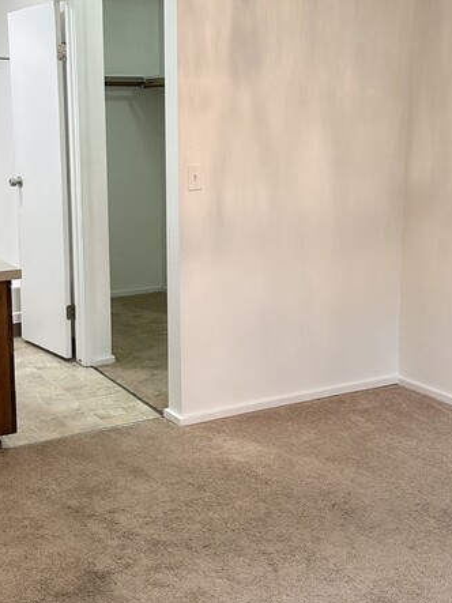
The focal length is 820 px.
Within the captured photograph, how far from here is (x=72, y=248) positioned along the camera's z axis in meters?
4.60

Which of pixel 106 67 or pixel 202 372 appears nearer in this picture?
pixel 202 372

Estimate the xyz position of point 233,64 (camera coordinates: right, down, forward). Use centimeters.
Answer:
(3, -104, 355)

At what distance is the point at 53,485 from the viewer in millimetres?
3139

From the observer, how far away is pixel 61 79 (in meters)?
4.39

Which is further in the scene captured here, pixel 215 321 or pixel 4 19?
pixel 4 19

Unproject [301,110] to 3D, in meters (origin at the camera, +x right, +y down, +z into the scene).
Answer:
(0.35, -0.88, 3.79)

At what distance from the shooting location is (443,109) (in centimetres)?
394

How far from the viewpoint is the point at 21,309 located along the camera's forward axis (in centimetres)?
527

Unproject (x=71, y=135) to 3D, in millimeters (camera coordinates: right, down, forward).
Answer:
(-853, -919, 4440)

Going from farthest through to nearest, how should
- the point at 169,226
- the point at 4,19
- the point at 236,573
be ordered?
1. the point at 4,19
2. the point at 169,226
3. the point at 236,573

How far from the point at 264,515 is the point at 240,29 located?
202 cm

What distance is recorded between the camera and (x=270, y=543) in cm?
275

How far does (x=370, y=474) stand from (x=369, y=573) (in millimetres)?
727

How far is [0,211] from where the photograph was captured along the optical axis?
5691mm

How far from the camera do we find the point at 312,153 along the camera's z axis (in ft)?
12.7

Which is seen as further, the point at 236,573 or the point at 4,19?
the point at 4,19

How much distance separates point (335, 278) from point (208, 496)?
4.73ft

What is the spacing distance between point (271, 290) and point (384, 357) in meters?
0.85

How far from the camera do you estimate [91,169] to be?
4469mm

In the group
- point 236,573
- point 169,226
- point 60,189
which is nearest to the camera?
point 236,573

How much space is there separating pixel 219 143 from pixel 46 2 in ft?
5.30

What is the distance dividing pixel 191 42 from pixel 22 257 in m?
2.10
